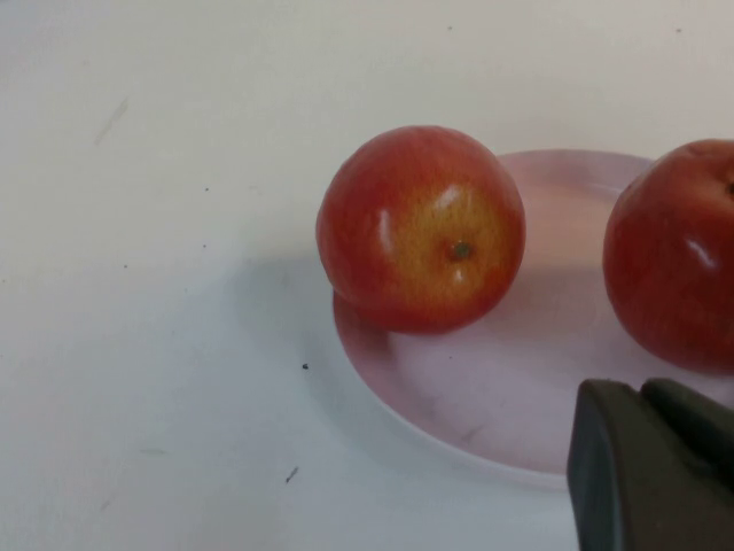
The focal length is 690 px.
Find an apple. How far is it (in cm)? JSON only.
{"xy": [421, 220], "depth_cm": 22.3}
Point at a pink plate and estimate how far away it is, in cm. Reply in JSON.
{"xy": [490, 387], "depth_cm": 26.9}
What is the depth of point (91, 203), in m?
0.405
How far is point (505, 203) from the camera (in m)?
0.236
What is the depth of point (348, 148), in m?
0.409
